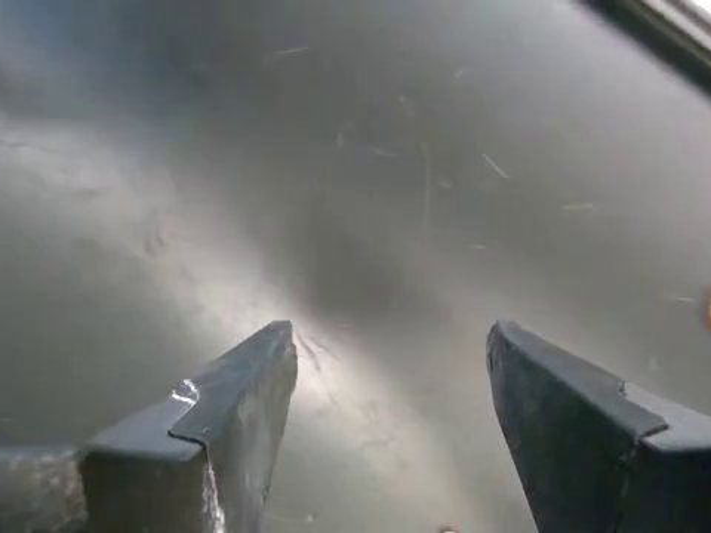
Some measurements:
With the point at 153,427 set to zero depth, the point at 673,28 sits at 24 cm.
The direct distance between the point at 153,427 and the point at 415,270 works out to 25 cm.
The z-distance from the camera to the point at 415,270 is 31 cm.
